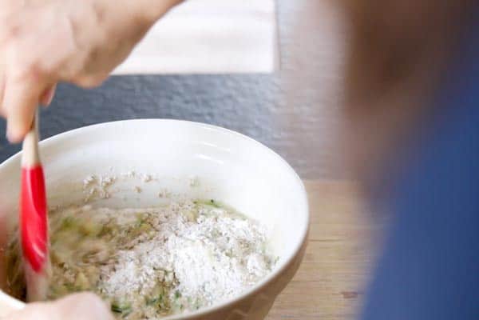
1. Quick one: depth of the red spatula? A rough figure will do. Write numbers in words.
ninety centimetres
2. Judging from the image, how far is the red spatula @ (33, 218) from the spatula handle @ (31, 146)? A rough figure will do. Write numbers in words.
six centimetres
3. Depth estimate for the spatula handle @ (31, 146), please. A rough figure will do. Write numbers in words.
eighty-nine centimetres
